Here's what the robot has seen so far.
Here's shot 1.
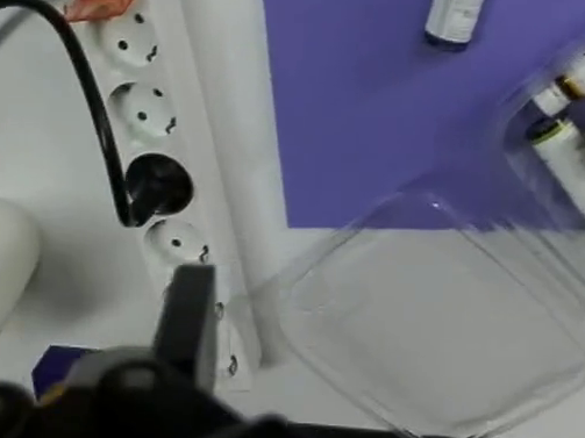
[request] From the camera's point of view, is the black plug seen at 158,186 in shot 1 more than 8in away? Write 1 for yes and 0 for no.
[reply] 1
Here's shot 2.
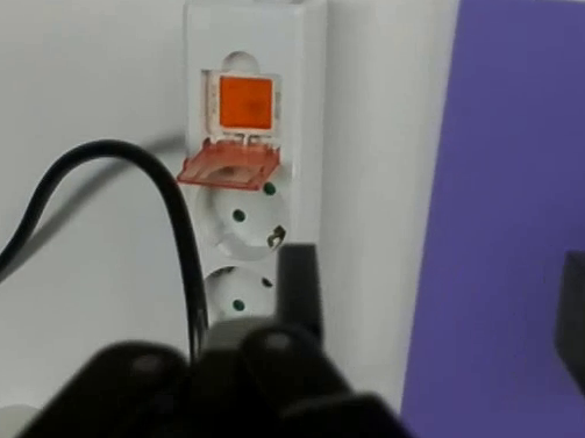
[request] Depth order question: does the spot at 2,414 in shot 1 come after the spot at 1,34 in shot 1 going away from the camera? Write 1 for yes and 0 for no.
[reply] 0
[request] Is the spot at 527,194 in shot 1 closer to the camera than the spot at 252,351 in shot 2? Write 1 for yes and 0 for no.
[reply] 0
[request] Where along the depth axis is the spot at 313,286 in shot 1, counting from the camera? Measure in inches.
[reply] 21.5in
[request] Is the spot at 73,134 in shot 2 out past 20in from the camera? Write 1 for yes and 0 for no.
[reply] 0
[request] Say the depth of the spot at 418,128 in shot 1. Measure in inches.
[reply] 18.9in
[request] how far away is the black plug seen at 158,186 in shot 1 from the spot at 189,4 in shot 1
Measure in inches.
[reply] 4.0in
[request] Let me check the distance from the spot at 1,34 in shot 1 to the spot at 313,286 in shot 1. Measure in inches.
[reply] 9.6in
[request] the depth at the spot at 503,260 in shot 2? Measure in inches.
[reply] 14.2in
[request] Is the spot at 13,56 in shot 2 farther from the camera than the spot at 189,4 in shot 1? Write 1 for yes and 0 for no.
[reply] 0
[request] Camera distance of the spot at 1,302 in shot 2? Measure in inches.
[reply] 17.4in
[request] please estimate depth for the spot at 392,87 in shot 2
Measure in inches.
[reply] 13.8in
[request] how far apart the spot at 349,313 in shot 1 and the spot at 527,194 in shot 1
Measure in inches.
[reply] 5.4in
